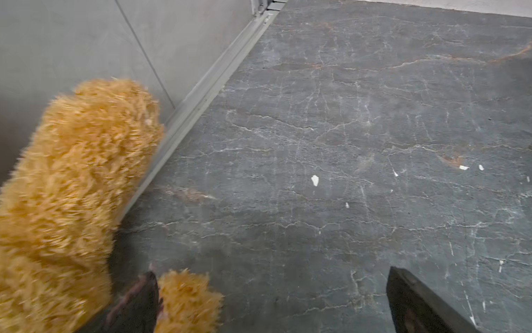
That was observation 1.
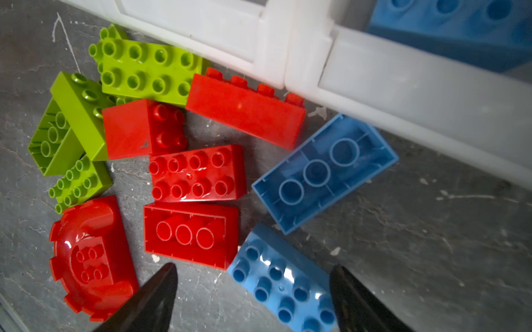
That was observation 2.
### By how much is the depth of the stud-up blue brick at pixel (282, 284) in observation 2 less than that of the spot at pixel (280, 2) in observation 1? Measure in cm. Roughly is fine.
34

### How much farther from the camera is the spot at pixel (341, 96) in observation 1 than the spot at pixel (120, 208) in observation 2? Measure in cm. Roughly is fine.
9

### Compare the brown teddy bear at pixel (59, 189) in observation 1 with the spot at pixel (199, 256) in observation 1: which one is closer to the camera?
brown teddy bear at pixel (59, 189) in observation 1

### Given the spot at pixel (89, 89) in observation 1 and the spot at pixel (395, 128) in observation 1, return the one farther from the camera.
spot at pixel (395, 128) in observation 1

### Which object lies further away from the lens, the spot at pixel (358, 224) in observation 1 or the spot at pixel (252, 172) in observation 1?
spot at pixel (252, 172) in observation 1

